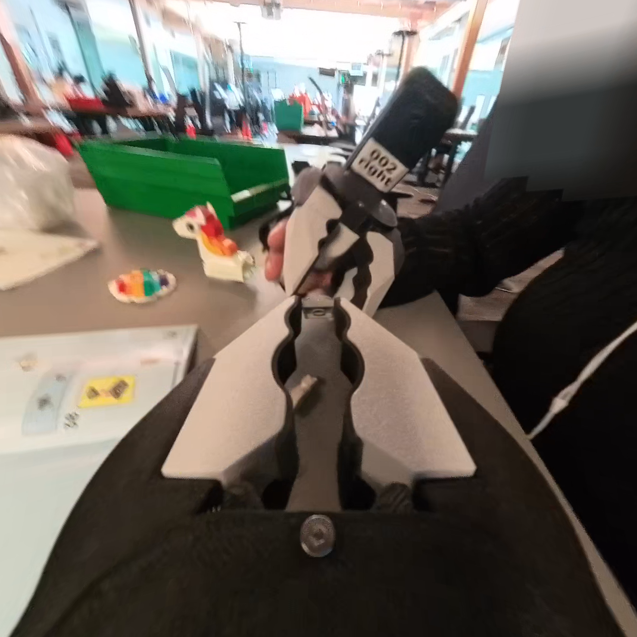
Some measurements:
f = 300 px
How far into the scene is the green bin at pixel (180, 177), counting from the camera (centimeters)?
47.0 cm.
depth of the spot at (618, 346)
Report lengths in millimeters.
178 mm.
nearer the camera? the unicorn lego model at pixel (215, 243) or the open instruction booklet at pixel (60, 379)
The open instruction booklet.
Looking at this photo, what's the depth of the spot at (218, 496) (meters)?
0.060 m.
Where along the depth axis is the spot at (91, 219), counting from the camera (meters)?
0.503 m.
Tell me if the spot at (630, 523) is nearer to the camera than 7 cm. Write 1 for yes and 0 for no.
0
